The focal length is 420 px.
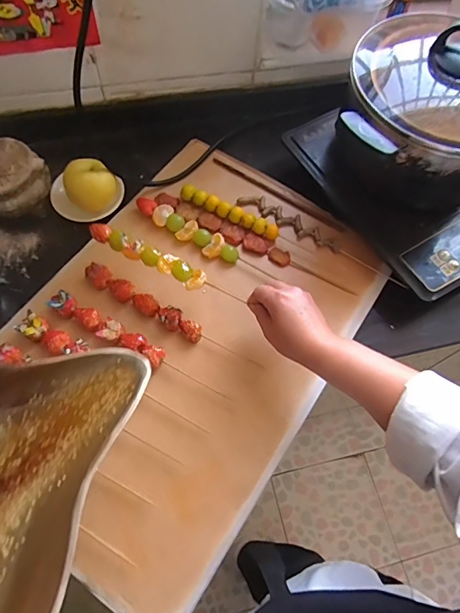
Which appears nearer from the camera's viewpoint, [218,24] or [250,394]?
[250,394]

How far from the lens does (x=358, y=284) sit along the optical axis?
611 millimetres

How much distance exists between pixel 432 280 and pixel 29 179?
1.933ft

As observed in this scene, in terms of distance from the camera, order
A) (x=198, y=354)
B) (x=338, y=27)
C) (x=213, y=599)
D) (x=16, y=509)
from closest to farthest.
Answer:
1. (x=16, y=509)
2. (x=198, y=354)
3. (x=338, y=27)
4. (x=213, y=599)

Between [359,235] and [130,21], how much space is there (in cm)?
43.7

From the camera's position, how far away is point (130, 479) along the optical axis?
1.602ft

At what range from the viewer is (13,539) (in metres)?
0.360

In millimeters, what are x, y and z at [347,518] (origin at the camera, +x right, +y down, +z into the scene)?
(329, 595, 1183)

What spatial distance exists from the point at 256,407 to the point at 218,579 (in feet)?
2.739

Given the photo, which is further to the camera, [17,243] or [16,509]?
[17,243]

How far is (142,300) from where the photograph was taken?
0.571 m

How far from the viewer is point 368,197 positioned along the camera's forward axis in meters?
0.605

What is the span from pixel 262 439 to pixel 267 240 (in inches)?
11.32

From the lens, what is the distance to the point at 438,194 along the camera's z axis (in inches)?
23.30

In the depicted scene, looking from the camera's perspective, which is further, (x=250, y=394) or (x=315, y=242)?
(x=315, y=242)

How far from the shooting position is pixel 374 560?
1134 mm

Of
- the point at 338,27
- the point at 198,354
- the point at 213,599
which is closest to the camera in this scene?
the point at 198,354

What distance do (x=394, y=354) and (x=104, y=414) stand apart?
43.2cm

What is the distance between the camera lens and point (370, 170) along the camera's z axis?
59.3 centimetres

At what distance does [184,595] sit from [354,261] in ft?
1.556

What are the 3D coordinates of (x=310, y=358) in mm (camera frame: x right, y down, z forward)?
(89, 57, 468)

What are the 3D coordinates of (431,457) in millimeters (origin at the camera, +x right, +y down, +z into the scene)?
(183, 137, 382)

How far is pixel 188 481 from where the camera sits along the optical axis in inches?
19.59
